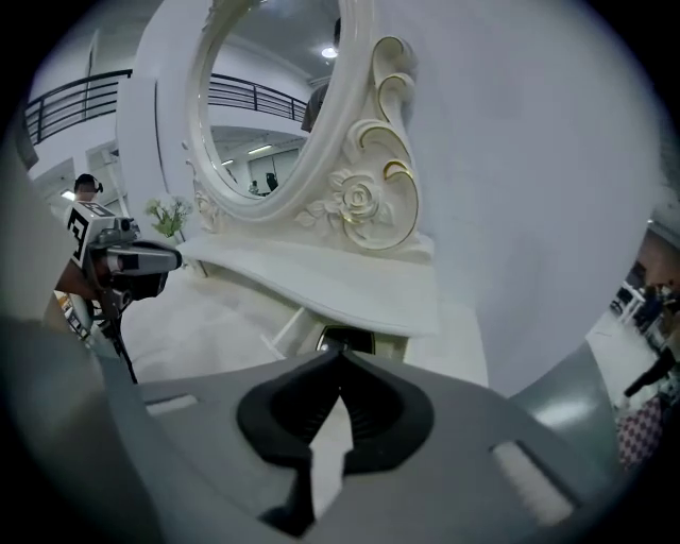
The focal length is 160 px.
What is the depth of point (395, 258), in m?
0.260
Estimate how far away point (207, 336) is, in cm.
24.1
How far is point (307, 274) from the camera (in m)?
0.243
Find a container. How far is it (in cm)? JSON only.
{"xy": [346, 341], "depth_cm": 19.2}
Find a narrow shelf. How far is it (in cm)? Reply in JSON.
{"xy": [318, 278], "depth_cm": 23.1}
